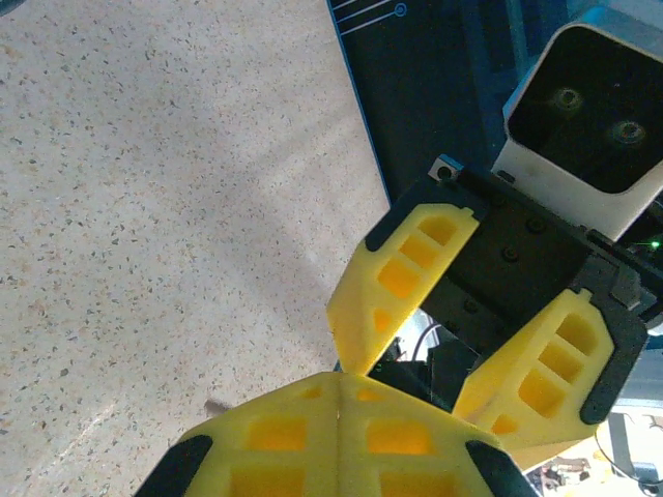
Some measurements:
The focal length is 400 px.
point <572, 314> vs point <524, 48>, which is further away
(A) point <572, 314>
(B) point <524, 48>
B
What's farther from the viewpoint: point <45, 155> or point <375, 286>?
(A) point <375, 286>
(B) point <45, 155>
B
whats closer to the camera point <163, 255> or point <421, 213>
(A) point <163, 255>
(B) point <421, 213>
B
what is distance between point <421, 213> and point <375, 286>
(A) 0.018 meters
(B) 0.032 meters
B
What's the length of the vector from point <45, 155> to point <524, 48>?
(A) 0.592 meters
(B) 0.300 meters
A
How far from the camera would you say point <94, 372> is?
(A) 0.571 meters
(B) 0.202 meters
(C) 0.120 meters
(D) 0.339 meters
B
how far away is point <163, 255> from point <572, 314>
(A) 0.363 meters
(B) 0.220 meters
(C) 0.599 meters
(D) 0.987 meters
B
